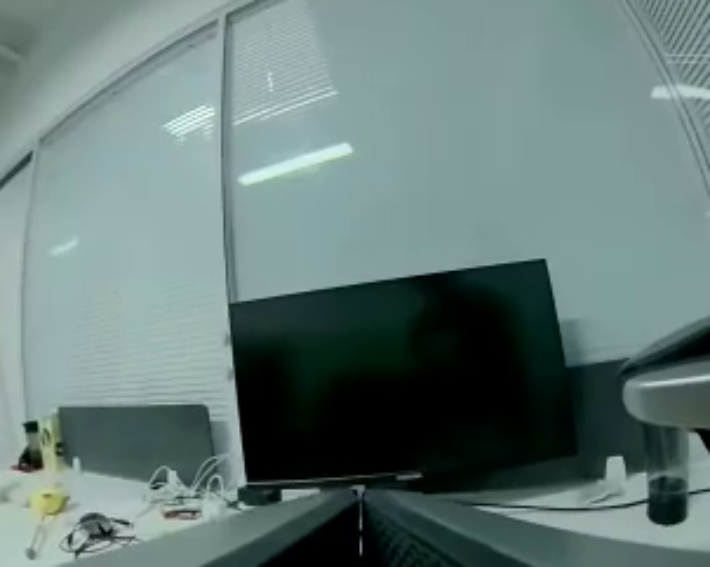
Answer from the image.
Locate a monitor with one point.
<400, 377>
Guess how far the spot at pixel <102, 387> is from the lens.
109cm
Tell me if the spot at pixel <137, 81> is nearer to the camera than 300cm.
yes
